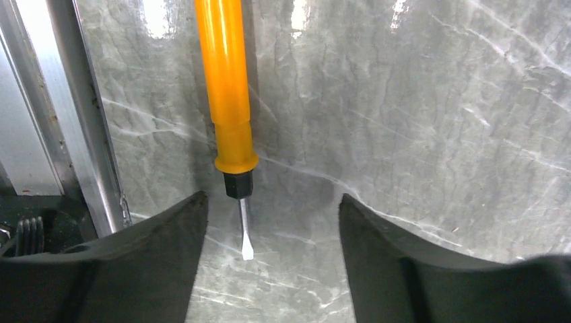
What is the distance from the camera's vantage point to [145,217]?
0.505ft

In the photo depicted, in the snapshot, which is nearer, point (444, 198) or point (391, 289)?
point (391, 289)

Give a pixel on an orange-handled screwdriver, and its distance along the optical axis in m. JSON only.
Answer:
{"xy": [229, 101], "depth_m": 0.112}

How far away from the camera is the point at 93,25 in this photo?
0.349 ft

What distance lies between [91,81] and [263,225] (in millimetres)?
107

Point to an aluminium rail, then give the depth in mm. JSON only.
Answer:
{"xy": [74, 134], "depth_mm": 126}

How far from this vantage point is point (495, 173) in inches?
6.33

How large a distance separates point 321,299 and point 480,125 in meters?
0.149

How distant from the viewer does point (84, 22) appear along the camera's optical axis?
0.106 meters

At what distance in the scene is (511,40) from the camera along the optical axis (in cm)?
12.4

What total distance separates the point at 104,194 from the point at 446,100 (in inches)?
6.73

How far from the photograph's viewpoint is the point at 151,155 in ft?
0.446

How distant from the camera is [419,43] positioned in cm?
12.0

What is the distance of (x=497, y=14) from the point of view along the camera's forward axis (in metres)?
0.118

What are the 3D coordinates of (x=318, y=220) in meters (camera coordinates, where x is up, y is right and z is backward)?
(-0.033, 0.019, -0.166)

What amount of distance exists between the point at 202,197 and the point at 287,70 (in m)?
0.069

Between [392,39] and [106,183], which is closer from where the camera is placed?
[392,39]

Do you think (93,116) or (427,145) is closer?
(93,116)

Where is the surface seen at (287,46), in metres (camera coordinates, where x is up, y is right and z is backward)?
(0.047, 0.001, -0.117)
